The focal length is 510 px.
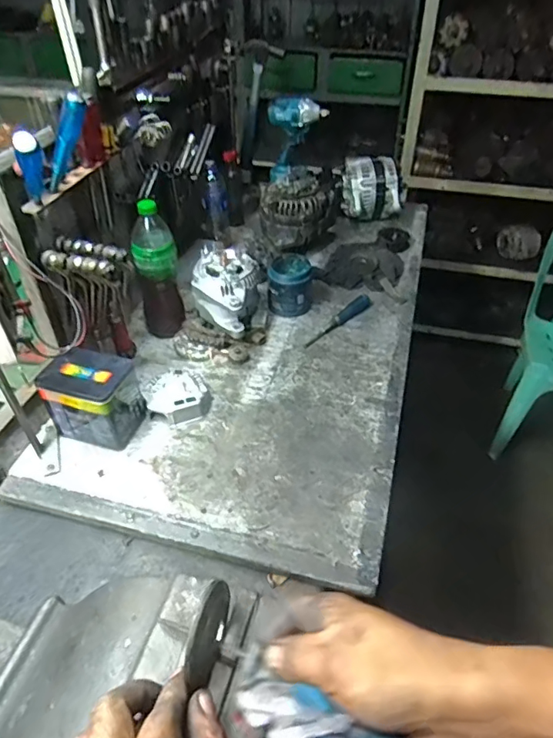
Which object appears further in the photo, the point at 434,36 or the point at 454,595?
the point at 454,595

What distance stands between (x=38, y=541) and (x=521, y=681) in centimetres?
68.2

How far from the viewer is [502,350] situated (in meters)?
2.305

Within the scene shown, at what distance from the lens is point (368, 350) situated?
3.328ft

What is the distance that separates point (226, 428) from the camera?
864 millimetres

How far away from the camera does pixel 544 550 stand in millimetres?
1834

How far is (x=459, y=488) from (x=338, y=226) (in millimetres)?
1225

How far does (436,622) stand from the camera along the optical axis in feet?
6.370

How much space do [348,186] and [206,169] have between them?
1.304 feet

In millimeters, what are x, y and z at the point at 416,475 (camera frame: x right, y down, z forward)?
(579, 442, 2098)

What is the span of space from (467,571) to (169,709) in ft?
6.325

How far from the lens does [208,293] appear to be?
0.956 m

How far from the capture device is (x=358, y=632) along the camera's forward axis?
12.04 inches

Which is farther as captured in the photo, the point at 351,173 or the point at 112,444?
the point at 351,173

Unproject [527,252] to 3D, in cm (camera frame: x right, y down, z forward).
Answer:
(101.9, -47.3, 205.5)

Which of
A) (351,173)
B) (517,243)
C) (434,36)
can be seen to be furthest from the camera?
(517,243)

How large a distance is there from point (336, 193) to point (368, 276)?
13.66 inches

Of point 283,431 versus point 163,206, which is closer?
point 283,431

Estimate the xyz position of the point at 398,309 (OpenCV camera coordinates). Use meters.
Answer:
(0.265, -0.130, 1.102)

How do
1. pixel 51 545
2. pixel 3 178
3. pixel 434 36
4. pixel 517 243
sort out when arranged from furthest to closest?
pixel 517 243 → pixel 434 36 → pixel 51 545 → pixel 3 178

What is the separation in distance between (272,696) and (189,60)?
1.157 metres

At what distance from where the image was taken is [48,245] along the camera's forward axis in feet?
2.506

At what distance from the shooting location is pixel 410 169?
1918 millimetres
